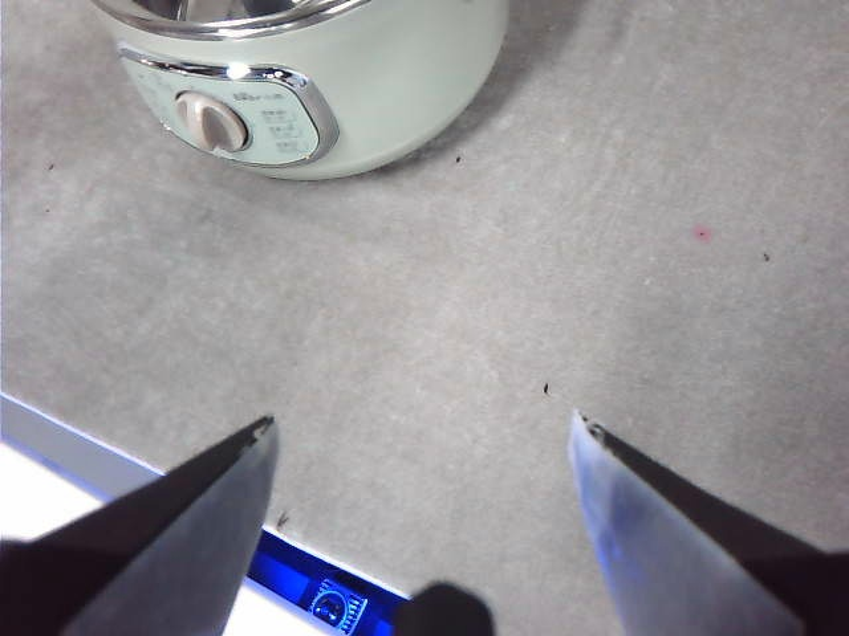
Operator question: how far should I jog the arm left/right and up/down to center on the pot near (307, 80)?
6.4 cm left, 7.4 cm up.
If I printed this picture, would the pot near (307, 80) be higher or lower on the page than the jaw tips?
Higher.
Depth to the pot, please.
Approximately 30.3 cm.
